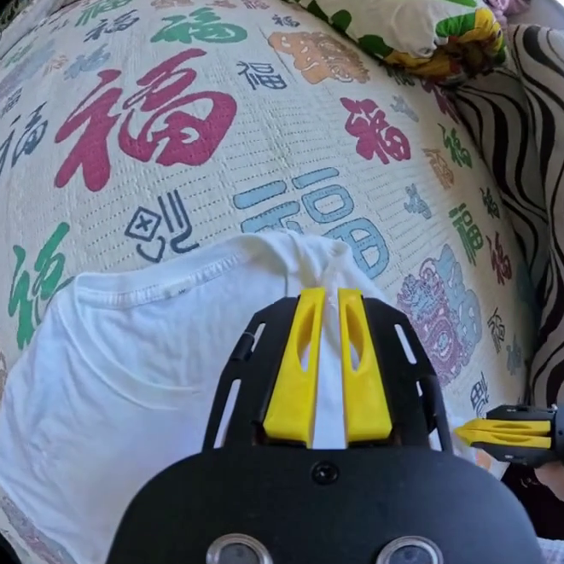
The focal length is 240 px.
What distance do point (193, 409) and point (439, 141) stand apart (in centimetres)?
56.3

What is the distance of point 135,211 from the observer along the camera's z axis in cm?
19.4

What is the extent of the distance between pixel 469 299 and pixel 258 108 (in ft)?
1.327

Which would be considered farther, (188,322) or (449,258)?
(449,258)

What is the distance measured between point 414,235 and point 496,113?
1.556 ft

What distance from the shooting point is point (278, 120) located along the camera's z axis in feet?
0.823

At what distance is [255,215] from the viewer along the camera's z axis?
0.734 ft

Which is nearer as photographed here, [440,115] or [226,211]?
[226,211]

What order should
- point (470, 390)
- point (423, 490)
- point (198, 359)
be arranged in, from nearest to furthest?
point (423, 490), point (198, 359), point (470, 390)

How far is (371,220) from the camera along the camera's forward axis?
26.2 centimetres

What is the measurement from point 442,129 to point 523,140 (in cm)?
21.7

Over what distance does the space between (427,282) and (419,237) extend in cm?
6.1

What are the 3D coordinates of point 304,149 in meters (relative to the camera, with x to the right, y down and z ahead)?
(0.020, -0.152, 0.253)

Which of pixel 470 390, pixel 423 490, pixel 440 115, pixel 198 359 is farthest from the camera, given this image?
pixel 440 115

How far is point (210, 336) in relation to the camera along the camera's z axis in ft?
0.634

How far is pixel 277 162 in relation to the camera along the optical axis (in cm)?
24.1

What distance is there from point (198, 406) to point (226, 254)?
0.421 ft

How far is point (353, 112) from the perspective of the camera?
0.959 ft

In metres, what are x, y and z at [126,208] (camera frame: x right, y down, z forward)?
(-0.143, -0.065, 0.192)

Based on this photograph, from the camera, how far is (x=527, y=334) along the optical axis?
1.190 feet

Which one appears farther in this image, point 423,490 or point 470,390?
point 470,390

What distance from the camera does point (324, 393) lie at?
0.678 ft

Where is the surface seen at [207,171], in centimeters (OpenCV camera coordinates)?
(-7.5, -10.6, 21.7)
